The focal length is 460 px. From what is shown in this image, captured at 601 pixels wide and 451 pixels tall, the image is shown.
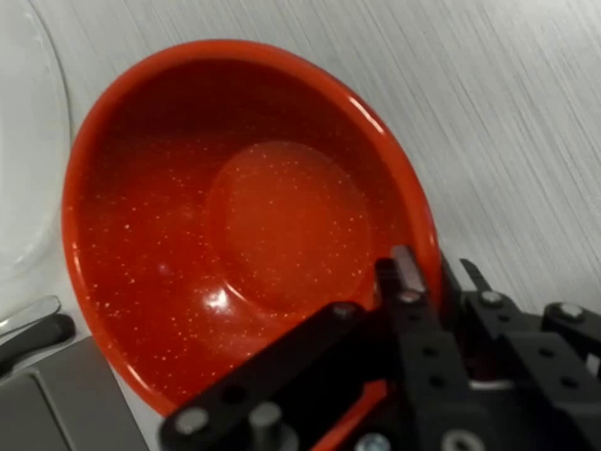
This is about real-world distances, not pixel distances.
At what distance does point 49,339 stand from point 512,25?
331 millimetres

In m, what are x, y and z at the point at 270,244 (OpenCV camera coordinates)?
(-0.015, 0.010, 0.233)

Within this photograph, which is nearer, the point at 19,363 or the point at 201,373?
the point at 201,373

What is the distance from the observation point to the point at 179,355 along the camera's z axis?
0.710 ft

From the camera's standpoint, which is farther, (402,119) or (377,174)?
(402,119)

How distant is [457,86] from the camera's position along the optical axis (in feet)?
0.647

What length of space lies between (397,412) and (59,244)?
12.04 inches

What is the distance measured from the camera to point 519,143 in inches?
7.45

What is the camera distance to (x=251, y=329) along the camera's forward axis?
0.234 metres

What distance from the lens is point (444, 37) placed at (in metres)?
0.197

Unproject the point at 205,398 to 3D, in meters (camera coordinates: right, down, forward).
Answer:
(-0.018, 0.033, 0.091)

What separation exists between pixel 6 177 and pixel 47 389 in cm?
12.6

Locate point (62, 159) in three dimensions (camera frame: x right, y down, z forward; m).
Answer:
(-0.155, -0.043, 0.315)

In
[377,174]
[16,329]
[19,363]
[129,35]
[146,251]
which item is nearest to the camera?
[377,174]

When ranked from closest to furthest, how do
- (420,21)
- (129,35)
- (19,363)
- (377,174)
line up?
1. (377,174)
2. (420,21)
3. (129,35)
4. (19,363)

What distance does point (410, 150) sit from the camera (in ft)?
0.691

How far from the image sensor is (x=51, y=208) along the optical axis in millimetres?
327

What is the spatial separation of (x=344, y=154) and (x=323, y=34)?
64 mm

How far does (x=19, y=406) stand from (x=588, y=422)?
0.298m

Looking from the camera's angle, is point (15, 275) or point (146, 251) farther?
point (15, 275)

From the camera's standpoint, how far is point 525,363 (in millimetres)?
92

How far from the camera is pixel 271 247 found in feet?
0.763

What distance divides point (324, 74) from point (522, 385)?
0.110 m
